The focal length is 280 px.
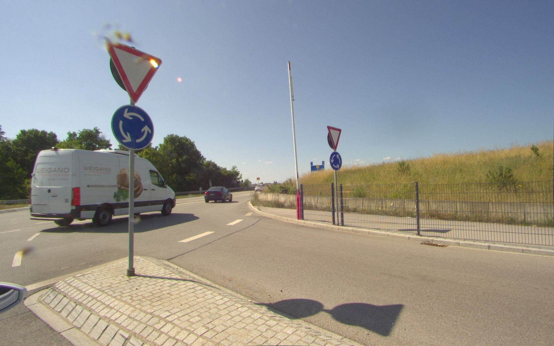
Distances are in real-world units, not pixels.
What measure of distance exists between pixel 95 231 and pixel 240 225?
4.52 metres

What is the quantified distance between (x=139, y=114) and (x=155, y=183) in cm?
963

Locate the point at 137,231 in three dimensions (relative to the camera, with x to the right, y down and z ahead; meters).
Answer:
(-4.35, 1.57, 8.80)

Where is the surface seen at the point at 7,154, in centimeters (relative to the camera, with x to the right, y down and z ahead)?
(-4111, -348, 4315)

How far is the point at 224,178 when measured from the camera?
67182mm

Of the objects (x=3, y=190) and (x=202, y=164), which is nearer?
(x=3, y=190)

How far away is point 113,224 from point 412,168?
19.4 metres

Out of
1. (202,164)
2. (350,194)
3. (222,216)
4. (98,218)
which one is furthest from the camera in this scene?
(202,164)

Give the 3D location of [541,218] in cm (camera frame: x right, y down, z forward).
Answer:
(862, 125, 924)

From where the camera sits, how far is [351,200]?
14403 millimetres

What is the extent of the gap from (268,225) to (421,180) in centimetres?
1182

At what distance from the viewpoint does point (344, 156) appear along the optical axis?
9138 mm

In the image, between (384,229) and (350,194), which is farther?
(350,194)

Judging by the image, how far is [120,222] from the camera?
11110 millimetres

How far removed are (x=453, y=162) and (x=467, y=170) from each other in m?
3.83

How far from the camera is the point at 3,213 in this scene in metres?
15.1

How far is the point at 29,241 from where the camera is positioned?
7380mm

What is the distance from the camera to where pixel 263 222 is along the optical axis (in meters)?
10.5

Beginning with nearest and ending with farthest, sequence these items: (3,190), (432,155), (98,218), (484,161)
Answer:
(98,218) < (484,161) < (432,155) < (3,190)

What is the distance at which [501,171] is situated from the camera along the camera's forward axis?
13.3 m

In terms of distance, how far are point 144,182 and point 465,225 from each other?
12.3 metres

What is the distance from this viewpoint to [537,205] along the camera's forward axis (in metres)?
11.6

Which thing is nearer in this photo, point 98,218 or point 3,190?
point 98,218
